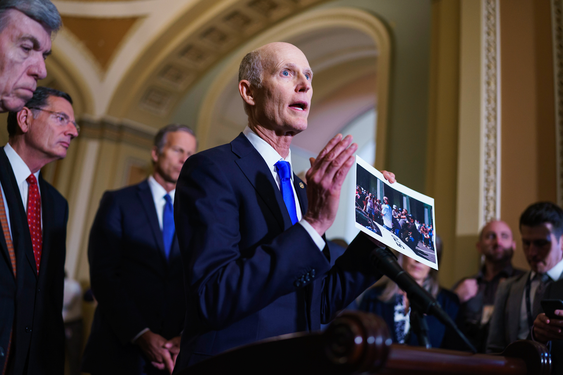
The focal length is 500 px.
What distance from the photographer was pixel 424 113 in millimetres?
6020

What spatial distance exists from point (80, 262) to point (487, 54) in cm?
766

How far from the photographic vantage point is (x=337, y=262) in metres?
1.58

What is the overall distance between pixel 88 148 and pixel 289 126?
361 inches

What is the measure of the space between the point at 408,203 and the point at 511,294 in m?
1.67

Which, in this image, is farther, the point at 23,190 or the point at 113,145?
the point at 113,145

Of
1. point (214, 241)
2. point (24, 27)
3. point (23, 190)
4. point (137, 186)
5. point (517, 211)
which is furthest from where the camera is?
point (517, 211)

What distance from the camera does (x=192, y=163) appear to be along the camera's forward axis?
143cm

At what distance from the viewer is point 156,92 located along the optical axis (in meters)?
10.1

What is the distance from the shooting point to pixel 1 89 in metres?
1.48

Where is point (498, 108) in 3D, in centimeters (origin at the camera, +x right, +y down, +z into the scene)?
(194, -71, 443)

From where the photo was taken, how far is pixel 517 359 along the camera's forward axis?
1.21m

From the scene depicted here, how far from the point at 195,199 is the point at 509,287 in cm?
220

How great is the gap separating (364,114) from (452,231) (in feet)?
24.4

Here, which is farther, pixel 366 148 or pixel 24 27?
pixel 366 148

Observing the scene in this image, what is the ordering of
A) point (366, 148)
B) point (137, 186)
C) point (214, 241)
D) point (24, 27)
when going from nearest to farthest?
1. point (214, 241)
2. point (24, 27)
3. point (137, 186)
4. point (366, 148)

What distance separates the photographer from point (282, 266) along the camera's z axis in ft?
3.92

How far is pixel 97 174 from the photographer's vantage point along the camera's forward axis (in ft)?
31.9

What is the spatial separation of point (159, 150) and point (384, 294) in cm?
179

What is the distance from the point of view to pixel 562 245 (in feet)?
8.91

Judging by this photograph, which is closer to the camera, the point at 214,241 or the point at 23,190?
the point at 214,241

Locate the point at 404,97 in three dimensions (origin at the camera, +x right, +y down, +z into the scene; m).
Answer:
(1.57, -1.15, 6.30)

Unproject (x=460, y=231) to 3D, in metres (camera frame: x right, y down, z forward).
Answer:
(1.55, 0.38, 4.29)
